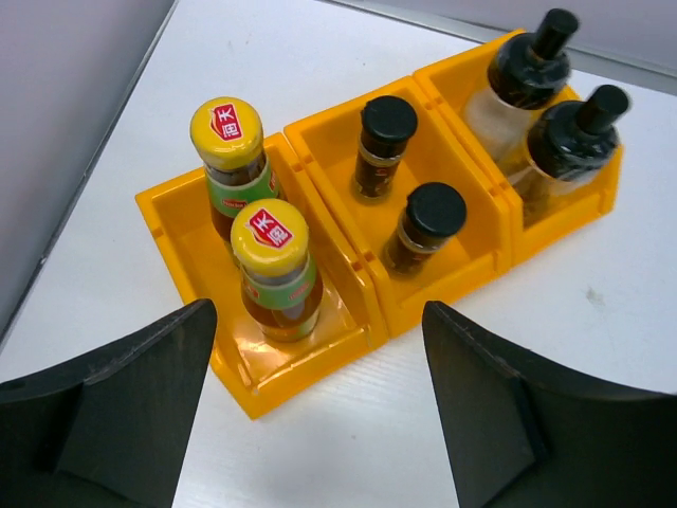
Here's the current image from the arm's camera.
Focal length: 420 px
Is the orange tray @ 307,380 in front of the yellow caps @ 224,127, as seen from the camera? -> No
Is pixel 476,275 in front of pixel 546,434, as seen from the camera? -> No
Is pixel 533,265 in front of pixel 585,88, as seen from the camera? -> Yes
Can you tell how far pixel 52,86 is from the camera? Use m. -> 0.355 m
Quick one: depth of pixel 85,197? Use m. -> 0.377 m
